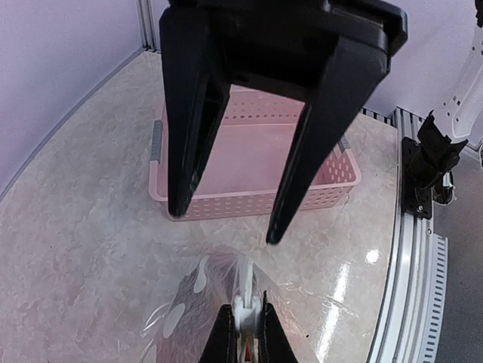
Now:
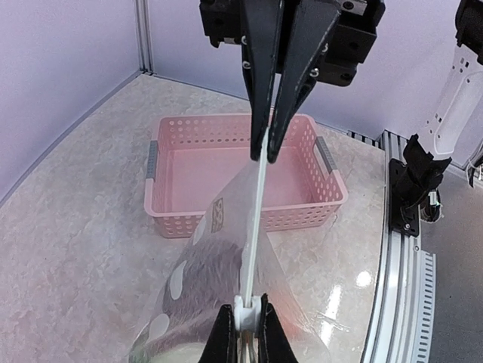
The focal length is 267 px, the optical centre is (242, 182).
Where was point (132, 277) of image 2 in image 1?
[139, 263]
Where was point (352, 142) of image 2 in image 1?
[364, 119]
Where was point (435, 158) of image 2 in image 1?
[452, 141]
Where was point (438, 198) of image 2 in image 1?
[451, 179]
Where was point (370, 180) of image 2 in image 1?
[382, 159]
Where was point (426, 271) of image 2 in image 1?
[438, 256]
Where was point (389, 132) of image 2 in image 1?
[402, 109]
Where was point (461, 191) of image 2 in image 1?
[474, 173]
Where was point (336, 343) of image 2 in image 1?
[347, 330]
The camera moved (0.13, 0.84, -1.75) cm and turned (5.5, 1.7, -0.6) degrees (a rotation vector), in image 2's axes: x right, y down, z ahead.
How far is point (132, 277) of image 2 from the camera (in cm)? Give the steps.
Match in image 1: (139, 263)
Lens distortion: too large to triangulate
Estimated depth ≈ 35.6 cm
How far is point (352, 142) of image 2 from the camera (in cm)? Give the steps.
Match in image 1: (364, 119)
Lens distortion: too large to triangulate
Estimated depth ≈ 59.7 cm
